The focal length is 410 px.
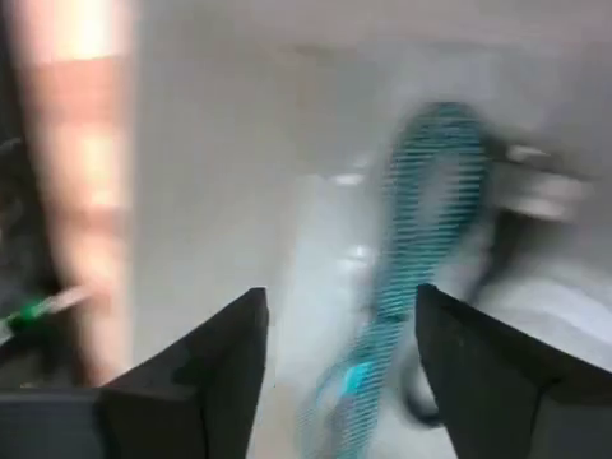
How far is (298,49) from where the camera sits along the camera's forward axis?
15.7cm

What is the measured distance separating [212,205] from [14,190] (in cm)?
17.4

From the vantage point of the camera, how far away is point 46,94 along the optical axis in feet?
0.875

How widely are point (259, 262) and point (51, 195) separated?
0.647 feet

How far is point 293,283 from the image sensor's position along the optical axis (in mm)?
188

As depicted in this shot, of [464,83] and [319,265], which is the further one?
[319,265]

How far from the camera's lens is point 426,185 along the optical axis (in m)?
0.141

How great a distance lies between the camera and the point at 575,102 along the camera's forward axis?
0.375 feet

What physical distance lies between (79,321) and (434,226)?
0.972 ft

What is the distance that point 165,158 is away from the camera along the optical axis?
0.217m

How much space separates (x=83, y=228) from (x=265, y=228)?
16.5 centimetres

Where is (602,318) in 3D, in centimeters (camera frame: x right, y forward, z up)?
(8.9, 12.4, -2.7)

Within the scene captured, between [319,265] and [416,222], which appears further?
[319,265]

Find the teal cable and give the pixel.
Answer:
[423,230]

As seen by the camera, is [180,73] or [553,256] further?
[180,73]

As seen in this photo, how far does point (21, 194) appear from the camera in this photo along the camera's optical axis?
0.939 feet

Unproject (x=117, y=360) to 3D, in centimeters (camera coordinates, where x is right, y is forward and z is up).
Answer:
(-14.1, 30.5, -9.8)

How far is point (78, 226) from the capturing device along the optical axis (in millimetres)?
287
